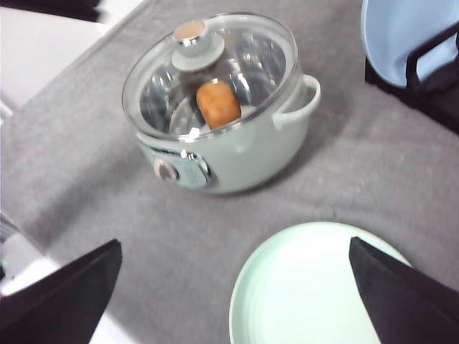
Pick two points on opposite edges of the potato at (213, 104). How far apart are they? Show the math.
True size ≈ 5.2 cm
Opposite edges: (200, 111), (233, 95)
Size in pixels = sqrt((233 - 200)^2 + (111 - 95)^2) = 37 px
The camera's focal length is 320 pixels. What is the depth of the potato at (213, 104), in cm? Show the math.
Depth = focal length * true size / size in pixels = 320 * 5.2 / 37 = 45.0 cm
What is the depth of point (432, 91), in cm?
45.8
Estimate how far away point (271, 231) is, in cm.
42.0
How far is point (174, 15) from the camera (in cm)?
83.7
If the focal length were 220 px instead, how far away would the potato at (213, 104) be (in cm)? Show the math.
Depth = focal length * true size / size in pixels = 220 * 5.2 / 37 = 30.9 cm
